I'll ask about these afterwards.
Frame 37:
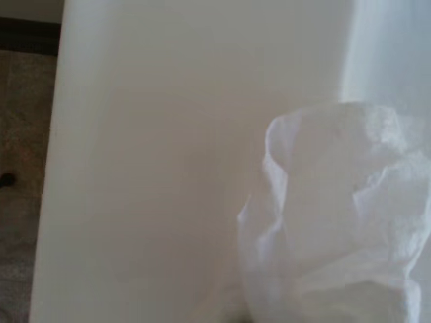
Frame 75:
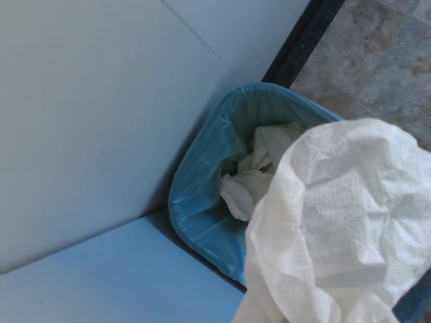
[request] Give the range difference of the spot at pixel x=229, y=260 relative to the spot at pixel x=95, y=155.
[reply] 20.3cm.
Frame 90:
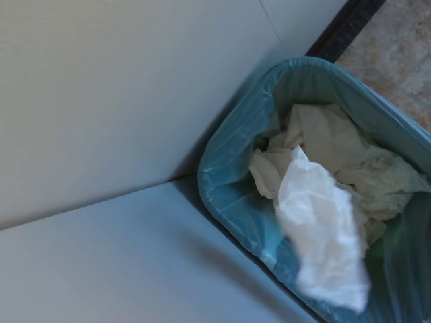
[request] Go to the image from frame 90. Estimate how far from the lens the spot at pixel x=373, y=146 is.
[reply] 61.2cm.
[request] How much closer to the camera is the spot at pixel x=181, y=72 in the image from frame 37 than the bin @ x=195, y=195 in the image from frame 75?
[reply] 38.4cm.
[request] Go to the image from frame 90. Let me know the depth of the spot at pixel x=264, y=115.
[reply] 55.5cm.
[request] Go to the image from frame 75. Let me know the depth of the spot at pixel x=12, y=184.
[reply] 28.5cm.
